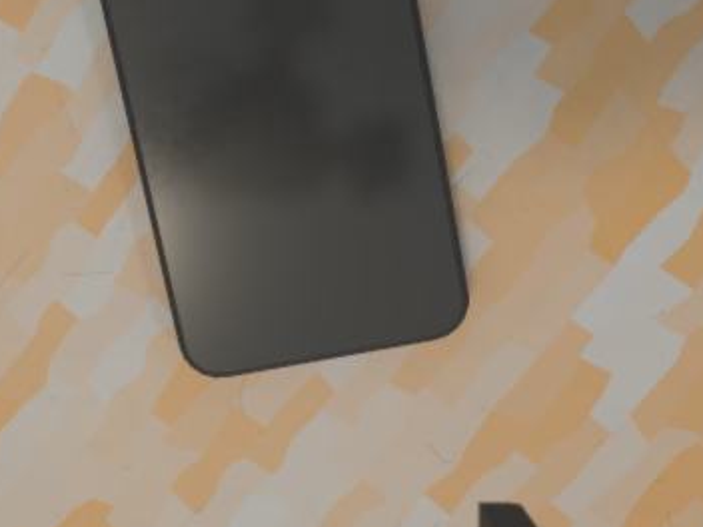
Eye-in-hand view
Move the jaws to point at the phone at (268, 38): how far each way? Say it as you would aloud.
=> two centimetres to the right, six centimetres up
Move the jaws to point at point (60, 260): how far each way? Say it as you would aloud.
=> four centimetres to the left, zero centimetres up
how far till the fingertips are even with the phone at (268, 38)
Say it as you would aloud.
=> ten centimetres
